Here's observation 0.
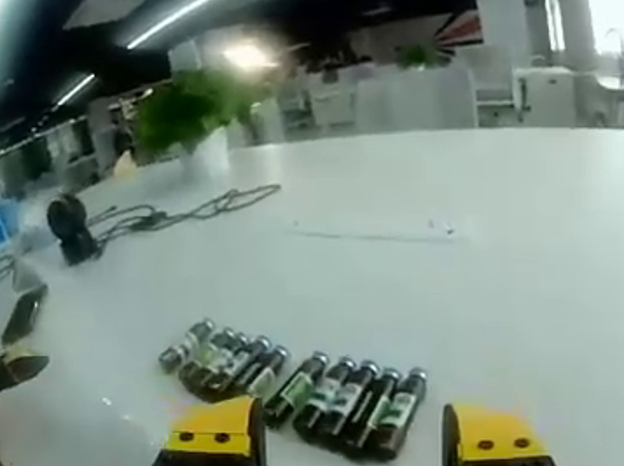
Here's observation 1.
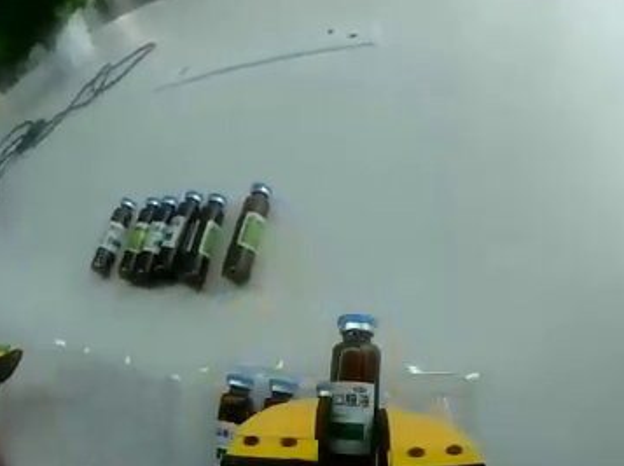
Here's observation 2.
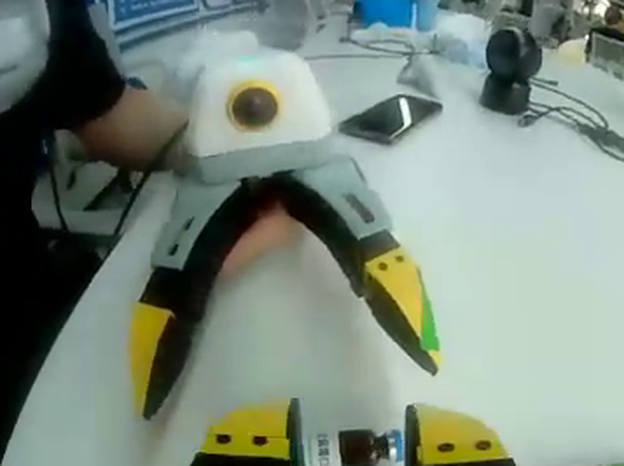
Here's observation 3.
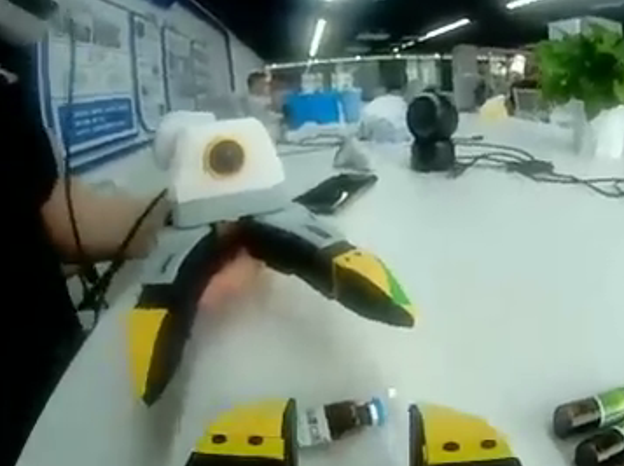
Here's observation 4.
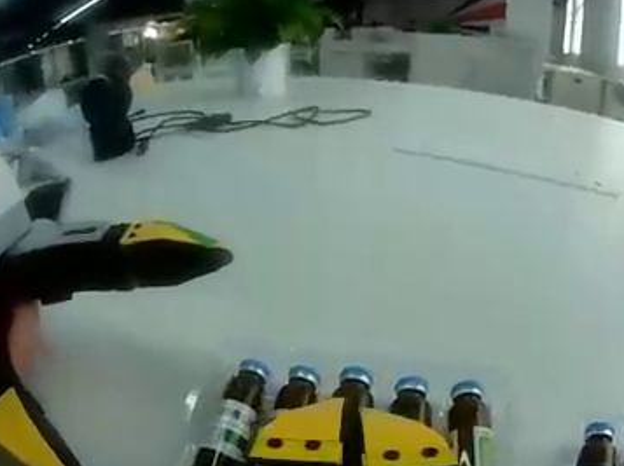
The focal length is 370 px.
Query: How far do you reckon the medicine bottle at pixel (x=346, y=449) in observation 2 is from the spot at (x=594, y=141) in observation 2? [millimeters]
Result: 556 mm.
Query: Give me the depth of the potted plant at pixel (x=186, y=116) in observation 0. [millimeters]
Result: 862 mm.
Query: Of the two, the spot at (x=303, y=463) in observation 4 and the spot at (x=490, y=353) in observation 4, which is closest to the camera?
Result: The spot at (x=303, y=463) in observation 4.
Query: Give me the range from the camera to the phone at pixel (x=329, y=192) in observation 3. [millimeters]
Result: 524 mm.
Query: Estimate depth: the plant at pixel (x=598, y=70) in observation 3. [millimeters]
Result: 533 mm.
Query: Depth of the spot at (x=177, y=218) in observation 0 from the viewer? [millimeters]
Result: 738 mm.
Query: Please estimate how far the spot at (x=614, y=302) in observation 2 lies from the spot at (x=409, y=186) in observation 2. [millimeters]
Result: 206 mm.
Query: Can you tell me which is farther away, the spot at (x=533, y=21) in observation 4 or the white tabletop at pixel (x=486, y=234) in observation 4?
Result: The spot at (x=533, y=21) in observation 4.
